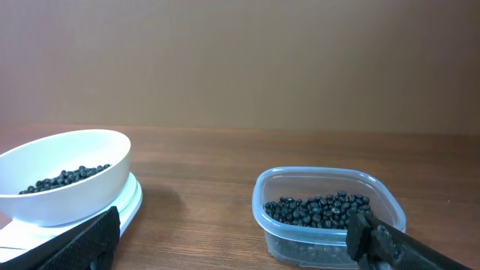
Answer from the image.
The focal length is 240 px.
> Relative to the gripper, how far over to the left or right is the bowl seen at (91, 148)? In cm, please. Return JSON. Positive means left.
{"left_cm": 23.8}
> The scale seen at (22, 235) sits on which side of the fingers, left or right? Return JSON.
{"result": "left"}
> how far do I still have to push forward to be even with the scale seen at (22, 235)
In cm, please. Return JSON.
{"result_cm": 14.4}
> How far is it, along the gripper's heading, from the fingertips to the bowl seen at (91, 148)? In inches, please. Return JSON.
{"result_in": 10.7}
